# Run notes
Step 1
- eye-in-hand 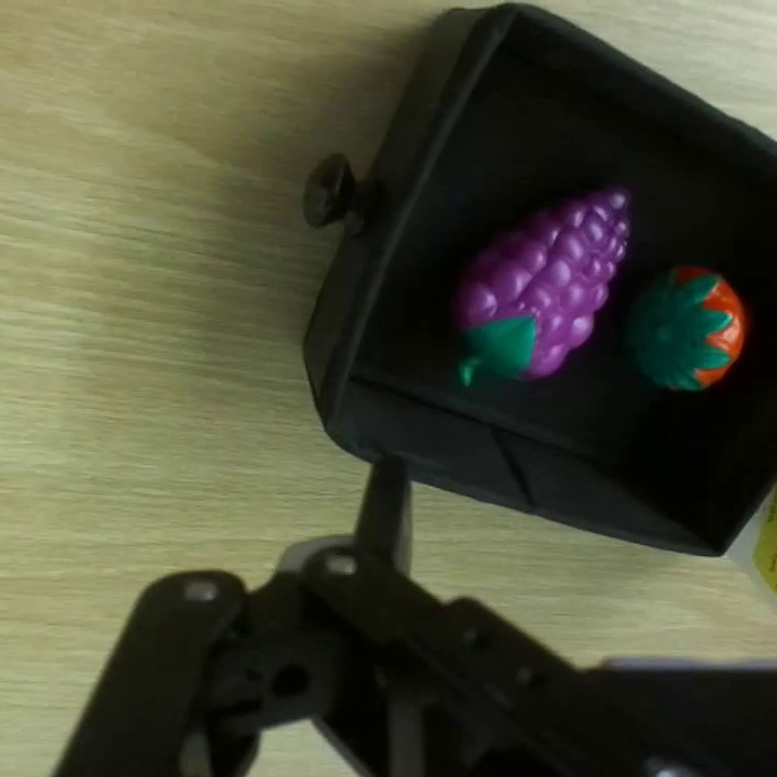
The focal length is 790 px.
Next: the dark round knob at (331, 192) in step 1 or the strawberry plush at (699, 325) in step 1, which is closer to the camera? The dark round knob
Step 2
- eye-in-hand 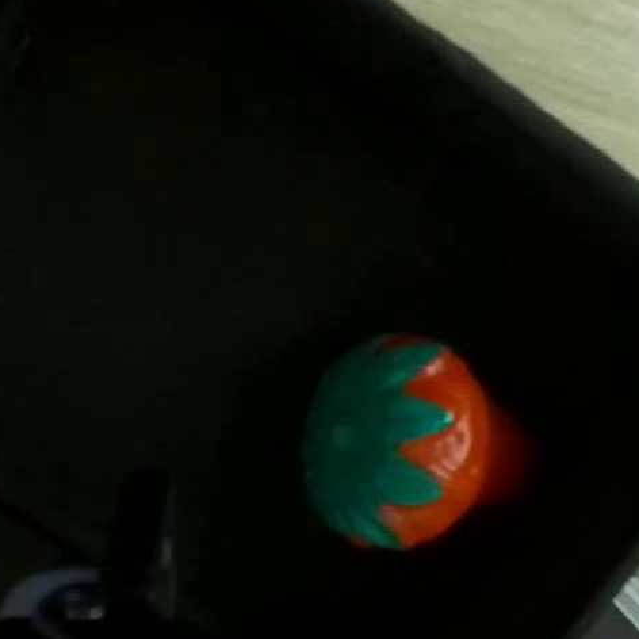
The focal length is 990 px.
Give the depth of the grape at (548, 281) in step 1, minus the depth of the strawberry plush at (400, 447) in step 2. 6.6 cm
